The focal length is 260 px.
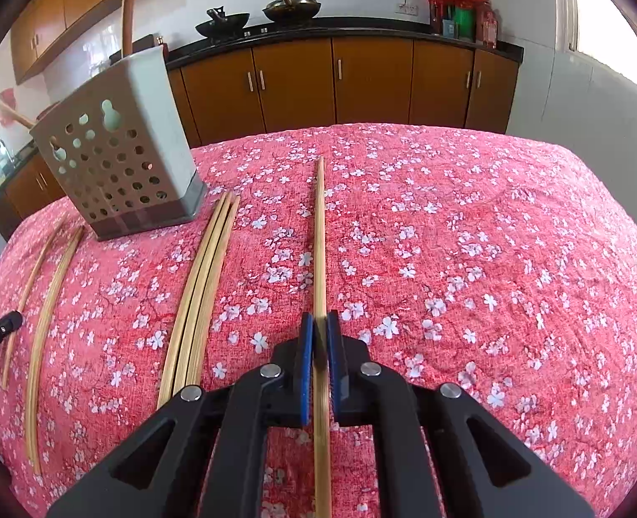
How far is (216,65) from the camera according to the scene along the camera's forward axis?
91.6 cm

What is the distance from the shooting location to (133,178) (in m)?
0.155

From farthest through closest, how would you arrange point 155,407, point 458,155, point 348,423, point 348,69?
point 348,69 > point 458,155 > point 155,407 > point 348,423

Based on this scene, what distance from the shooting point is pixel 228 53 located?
88.3 cm

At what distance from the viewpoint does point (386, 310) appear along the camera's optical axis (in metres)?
0.132

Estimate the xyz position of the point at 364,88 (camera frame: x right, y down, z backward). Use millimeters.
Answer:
(235, -869, -1096)

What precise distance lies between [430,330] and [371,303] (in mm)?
35

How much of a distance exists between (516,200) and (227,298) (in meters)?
0.260

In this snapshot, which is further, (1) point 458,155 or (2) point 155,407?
(1) point 458,155

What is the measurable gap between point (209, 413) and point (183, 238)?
150 mm

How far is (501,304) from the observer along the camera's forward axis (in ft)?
0.408

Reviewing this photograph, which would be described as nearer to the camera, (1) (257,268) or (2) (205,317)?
(2) (205,317)

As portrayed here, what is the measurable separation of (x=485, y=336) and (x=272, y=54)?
132.6cm

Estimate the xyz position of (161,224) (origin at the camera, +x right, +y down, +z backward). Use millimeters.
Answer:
(-135, -29, -191)

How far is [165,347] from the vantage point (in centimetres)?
12.4

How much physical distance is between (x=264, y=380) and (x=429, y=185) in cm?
20.1

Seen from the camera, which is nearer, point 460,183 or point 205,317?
point 205,317

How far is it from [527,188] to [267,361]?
288mm

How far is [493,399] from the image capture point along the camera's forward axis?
91mm

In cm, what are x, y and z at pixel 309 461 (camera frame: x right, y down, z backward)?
(-0.4, 8.7, -8.6)

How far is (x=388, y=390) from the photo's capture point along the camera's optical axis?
6.7cm

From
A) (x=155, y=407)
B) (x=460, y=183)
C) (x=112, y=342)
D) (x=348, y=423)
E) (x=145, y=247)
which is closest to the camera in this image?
(x=348, y=423)

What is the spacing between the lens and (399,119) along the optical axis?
1.241 meters
